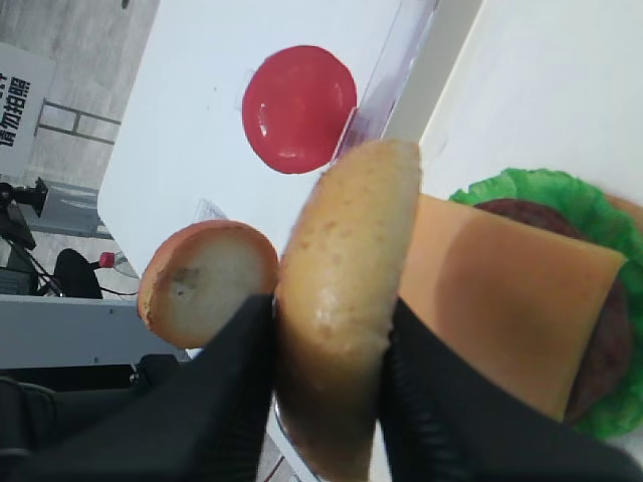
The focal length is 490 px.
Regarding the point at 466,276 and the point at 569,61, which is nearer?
the point at 466,276

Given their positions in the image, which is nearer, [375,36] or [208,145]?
[375,36]

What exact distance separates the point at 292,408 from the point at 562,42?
8.71 inches

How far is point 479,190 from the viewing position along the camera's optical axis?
0.761 feet

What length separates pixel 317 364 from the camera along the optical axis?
98 millimetres

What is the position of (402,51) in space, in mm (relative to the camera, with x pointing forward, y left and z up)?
(307, -49, 108)

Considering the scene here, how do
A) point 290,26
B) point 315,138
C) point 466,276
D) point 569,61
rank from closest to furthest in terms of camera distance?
point 466,276 < point 569,61 < point 315,138 < point 290,26

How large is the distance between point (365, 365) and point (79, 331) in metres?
0.897

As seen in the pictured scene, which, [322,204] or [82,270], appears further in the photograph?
[82,270]

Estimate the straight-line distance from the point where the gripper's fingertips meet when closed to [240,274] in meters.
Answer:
0.218

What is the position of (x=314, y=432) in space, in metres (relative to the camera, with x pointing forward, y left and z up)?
(0.106, 0.002, -0.044)

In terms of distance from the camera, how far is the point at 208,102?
487 mm

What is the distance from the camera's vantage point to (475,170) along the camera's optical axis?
26.2 cm

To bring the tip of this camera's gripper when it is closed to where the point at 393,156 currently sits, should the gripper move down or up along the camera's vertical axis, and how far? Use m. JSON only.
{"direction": "up", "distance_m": 0.041}

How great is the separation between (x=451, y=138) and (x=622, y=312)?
0.136 metres

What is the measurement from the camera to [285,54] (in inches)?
11.35

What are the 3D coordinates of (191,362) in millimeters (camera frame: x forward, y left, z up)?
(85, 23, -24)

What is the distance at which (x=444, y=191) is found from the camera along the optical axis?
0.274 meters

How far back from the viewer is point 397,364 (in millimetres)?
93

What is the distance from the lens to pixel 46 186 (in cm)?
112.2

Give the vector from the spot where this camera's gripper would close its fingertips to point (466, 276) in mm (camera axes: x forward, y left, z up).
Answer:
(75, -58, 5)

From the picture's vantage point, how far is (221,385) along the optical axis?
77mm

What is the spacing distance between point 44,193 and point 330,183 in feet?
3.888

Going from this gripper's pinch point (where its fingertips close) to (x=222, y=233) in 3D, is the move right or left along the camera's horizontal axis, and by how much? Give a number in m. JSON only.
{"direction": "left", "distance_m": 0.065}

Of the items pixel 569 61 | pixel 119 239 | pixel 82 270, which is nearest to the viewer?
pixel 569 61

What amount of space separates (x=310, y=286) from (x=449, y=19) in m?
0.227
